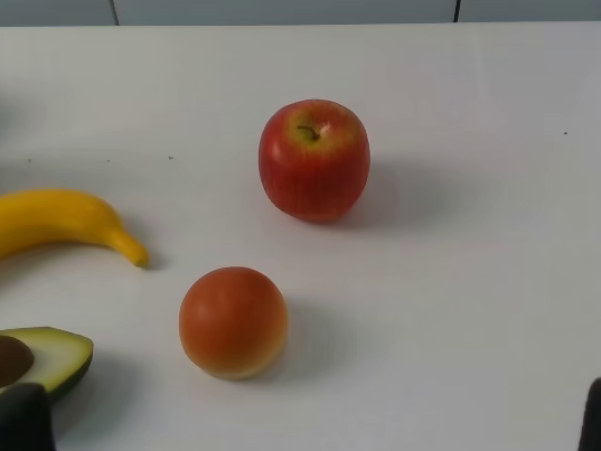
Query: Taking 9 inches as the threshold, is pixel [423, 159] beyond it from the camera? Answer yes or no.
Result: yes
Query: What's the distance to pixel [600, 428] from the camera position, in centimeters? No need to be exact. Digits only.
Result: 11
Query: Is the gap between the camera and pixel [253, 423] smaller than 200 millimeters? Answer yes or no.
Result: no
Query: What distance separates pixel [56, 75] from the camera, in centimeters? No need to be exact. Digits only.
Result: 62
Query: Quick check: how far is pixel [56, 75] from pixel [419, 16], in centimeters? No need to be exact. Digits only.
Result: 38
